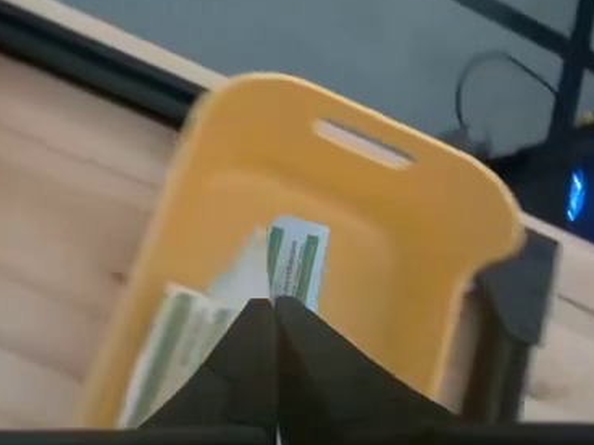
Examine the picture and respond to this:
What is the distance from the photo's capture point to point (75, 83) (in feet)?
0.834

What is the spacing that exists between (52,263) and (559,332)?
0.283m

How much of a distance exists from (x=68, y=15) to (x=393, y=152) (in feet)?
0.572

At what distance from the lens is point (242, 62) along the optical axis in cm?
121.9

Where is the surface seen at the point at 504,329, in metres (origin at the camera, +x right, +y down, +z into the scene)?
(0.106, 0.056, 0.286)

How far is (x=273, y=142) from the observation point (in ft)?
0.806

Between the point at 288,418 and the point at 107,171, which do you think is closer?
the point at 288,418

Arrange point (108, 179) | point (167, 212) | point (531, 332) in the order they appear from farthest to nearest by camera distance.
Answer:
point (531, 332)
point (108, 179)
point (167, 212)

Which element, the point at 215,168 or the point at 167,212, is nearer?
the point at 167,212

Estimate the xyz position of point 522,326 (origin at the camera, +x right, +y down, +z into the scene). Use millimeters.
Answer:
(115, 54, 287)

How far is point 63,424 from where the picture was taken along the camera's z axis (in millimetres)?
223

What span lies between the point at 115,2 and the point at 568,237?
1.108m

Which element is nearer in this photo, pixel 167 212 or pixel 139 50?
pixel 167 212

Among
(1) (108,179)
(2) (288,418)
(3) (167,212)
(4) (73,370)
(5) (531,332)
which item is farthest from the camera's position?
(5) (531,332)

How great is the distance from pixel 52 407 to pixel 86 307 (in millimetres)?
47

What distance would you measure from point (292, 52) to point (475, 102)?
50.0 cm

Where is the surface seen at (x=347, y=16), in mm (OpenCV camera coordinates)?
(121, -515, 1343)

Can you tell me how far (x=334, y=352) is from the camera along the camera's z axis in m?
0.080

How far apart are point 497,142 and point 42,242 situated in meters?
1.362

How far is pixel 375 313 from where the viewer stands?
279 millimetres

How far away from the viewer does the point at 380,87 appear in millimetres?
1335

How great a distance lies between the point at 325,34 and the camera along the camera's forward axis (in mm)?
1311

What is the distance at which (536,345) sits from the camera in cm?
28.8
